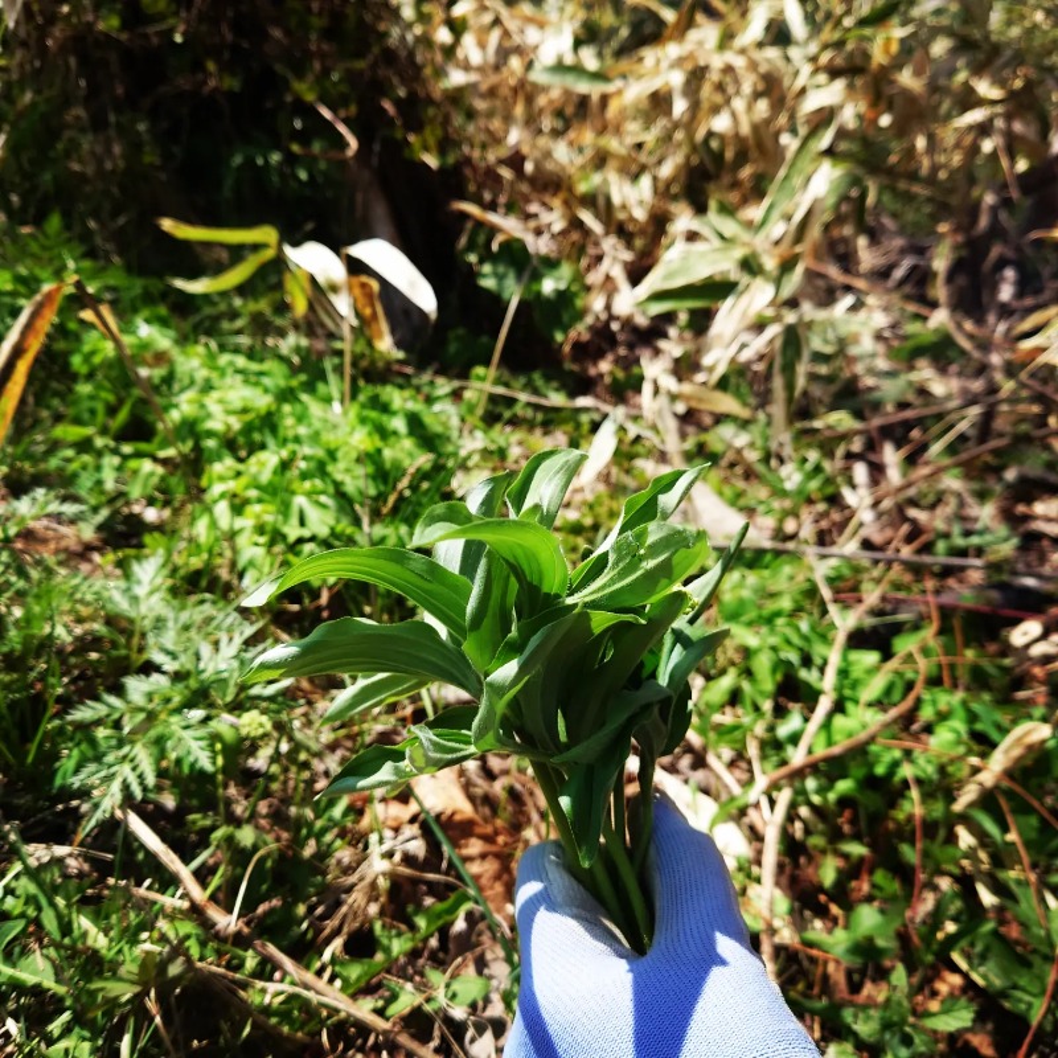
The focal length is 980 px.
(1) In this picture, how far from the camera is the broad green leaf near (368, 655)?
(1) 95 mm
(2) 196 mm
(3) 401 mm
(4) 824 mm
Solution: (3)
